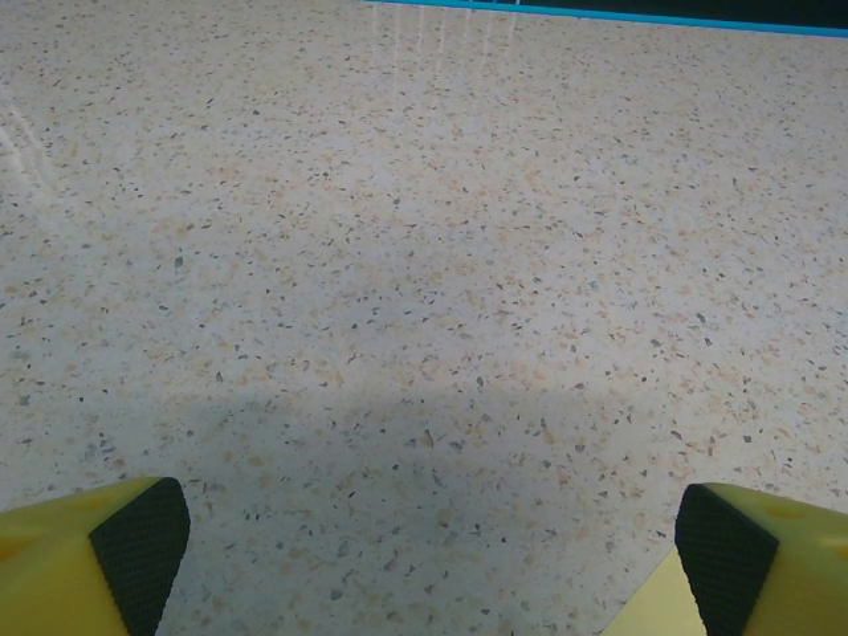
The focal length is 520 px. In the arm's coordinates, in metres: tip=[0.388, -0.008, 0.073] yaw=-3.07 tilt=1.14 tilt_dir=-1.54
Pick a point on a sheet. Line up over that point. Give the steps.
Sheet: pixel (656, 612)
Where the gripper would land: (408, 580)
Gap right in the picture ≈ 0.070 m
Gap up in the picture ≈ -0.007 m
Picture right, in the arm's axes = (cos(yaw), sin(yaw)) = (cos(-3.07), sin(-3.07)) = (-0.997, -0.072)
Picture up, in the arm's axes = (-sin(yaw), cos(yaw)) = (0.072, -0.997)
Move = gap right * picture right + gap up * picture up = 0.070 * (-0.997, -0.072) + (-0.007) * (0.072, -0.997) = (-0.070, 0.002) m
New position = tip + move = (0.388, -0.008) + (-0.070, 0.002) = (0.318, -0.006) m
Distance to move = sqrt((-0.070)^2 + 0.002^2) = 0.070 m
Already lined up (within 0.02 m)? 0.070 >= 0.02, so no
